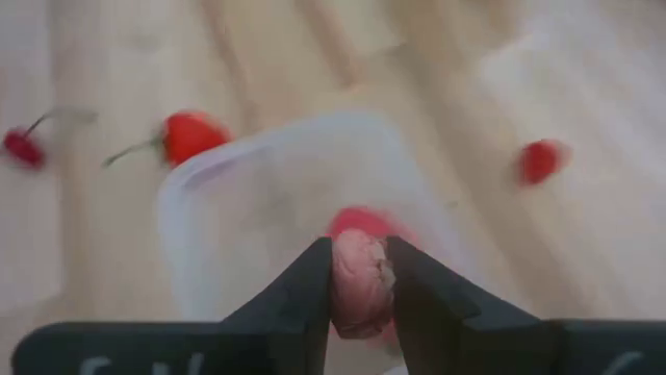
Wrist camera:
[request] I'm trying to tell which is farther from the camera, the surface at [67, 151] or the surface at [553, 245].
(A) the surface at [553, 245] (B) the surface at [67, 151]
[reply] (B) the surface at [67, 151]
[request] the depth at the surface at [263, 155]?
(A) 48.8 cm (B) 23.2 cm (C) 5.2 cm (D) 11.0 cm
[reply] (B) 23.2 cm
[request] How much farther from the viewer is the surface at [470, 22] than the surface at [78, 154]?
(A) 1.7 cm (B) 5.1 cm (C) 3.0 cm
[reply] (B) 5.1 cm
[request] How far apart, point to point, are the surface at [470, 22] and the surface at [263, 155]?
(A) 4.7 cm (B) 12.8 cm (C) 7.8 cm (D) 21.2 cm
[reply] (D) 21.2 cm
